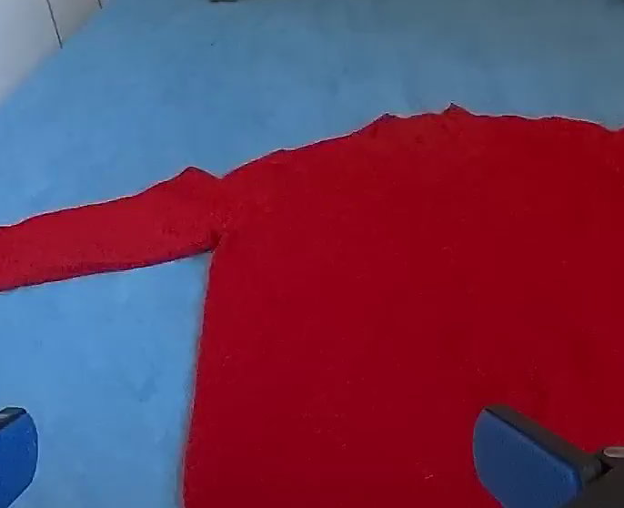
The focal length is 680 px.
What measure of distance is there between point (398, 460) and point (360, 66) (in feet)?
2.226

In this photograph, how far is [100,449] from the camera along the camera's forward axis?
44.3 centimetres

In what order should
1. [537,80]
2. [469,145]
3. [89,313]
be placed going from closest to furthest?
[89,313] → [469,145] → [537,80]

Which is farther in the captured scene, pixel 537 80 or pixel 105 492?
pixel 537 80

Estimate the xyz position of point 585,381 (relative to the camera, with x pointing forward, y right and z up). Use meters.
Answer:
(0.440, 0.192, -0.088)

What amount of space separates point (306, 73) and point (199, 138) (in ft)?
0.735

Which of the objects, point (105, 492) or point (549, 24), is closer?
point (105, 492)

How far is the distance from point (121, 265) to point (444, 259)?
0.295 metres

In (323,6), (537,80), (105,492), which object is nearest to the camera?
(105,492)

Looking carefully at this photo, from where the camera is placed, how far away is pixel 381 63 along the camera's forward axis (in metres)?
0.966

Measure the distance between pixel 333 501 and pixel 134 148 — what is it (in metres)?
0.577

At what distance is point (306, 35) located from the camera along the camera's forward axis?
3.668ft

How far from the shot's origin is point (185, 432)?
0.448 meters

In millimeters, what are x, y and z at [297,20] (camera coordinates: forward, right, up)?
(1188, -21, 426)

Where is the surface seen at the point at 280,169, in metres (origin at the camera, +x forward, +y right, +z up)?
(0.726, -0.033, 0.091)

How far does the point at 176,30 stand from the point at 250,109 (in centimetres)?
48.9

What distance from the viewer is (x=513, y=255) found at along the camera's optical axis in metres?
0.561

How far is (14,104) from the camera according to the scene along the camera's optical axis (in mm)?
1025

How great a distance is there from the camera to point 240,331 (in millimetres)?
523

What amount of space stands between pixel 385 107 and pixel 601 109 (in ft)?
0.902

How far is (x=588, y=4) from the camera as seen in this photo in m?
1.102

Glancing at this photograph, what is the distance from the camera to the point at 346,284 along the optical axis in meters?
0.554

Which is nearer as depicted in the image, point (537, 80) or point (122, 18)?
point (537, 80)
